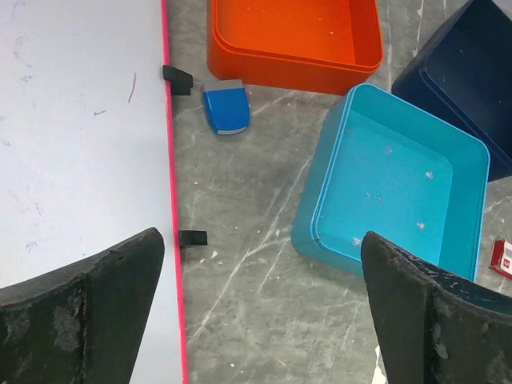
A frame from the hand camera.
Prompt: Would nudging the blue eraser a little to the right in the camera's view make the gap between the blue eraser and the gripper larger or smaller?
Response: smaller

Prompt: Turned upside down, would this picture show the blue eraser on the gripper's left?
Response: no

